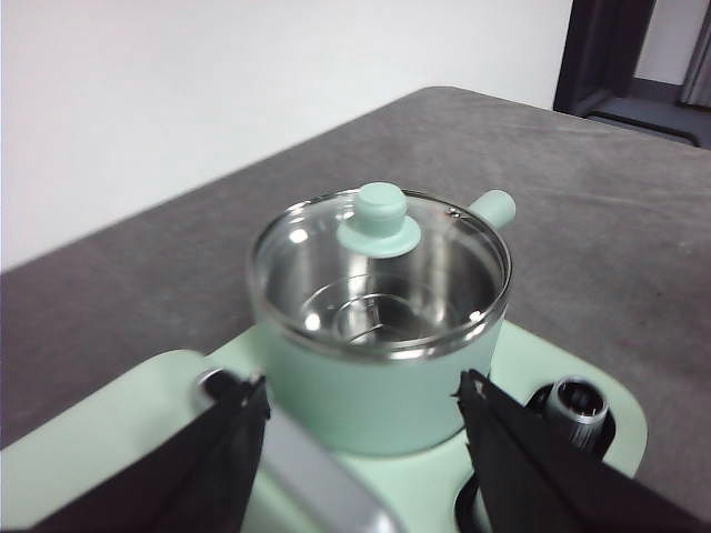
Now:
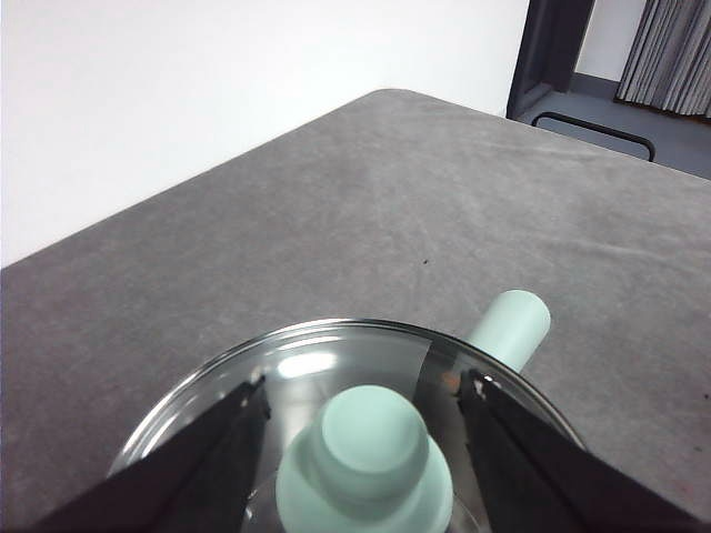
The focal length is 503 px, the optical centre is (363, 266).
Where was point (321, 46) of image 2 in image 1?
[378, 50]
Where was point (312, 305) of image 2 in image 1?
hidden
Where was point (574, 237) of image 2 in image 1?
[576, 191]
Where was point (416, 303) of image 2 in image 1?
hidden
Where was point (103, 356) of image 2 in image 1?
[223, 257]
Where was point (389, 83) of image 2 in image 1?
[435, 82]
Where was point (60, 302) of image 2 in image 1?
[192, 227]
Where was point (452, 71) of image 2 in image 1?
[495, 72]
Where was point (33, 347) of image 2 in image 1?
[177, 251]
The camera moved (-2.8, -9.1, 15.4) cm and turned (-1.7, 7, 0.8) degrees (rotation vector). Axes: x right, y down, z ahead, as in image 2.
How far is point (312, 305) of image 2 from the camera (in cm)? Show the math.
Match in image 1: hidden, so can't triangulate
Depth ≈ 43.0 cm
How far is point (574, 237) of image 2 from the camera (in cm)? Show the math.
Match in image 1: (576, 191)
Lens distortion: small
Corrected for the turn = (576, 191) rotated by (1.7, -7, -0.8) degrees = (506, 177)
Shift in x = 506 - 574 = -68 px
Pixels from centre = 506 - 363 = 143 px
Depth = (focal length · move right - pixels from centre · move ahead) / shift = (503 · (-2.8) - 143 · 15.4) / (-68) = (-1408.4 - 2202.2) / (-68) = -3610.6 / (-68) = 53.1 cm
